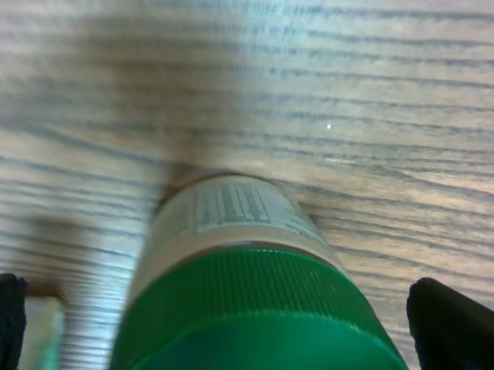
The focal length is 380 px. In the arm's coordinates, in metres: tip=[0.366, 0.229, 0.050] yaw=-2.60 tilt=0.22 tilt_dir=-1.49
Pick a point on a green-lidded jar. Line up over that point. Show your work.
Green-lidded jar: at (247, 303)
Spot straight below the gripper: (212, 211)
Offset right in the picture ~ 0.002 m
Offset up in the picture ~ 0.015 m (measured parallel to the ground, though from here the point appears below the landing spot)
Picture right, in the arm's axes = (cos(yaw), sin(yaw)) = (cos(-2.60), sin(-2.60)) = (-0.857, -0.516)
Picture up, in the arm's axes = (-sin(yaw), cos(yaw)) = (0.516, -0.857)
Move = offset right * picture right + offset up * picture up = 0.002 * (-0.857, -0.516) + 0.015 * (0.516, -0.857) = (0.006, -0.014) m
Target = tip + move = (0.366, 0.229) + (0.006, -0.014) = (0.372, 0.215) m
Length of the move = sqrt(0.006**2 + (-0.014)**2) = 0.015 m
Lined up before the move (within 0.02 m)? 0.015 < 0.02, so yes
